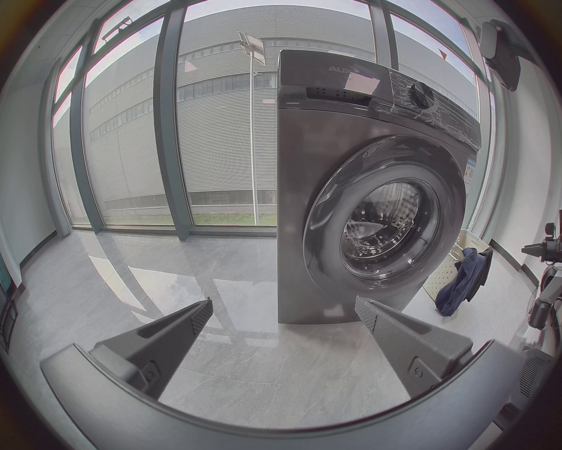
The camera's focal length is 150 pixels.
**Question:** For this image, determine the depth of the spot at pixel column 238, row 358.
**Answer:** 438 millimeters or so.

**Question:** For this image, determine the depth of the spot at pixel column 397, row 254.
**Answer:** 420 millimeters or so.

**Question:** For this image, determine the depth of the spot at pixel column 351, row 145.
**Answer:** 250 millimeters or so.

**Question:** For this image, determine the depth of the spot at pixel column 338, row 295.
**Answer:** 403 millimeters or so.

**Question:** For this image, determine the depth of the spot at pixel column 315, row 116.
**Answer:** 229 millimeters or so.

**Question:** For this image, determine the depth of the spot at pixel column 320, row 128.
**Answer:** 240 millimeters or so.

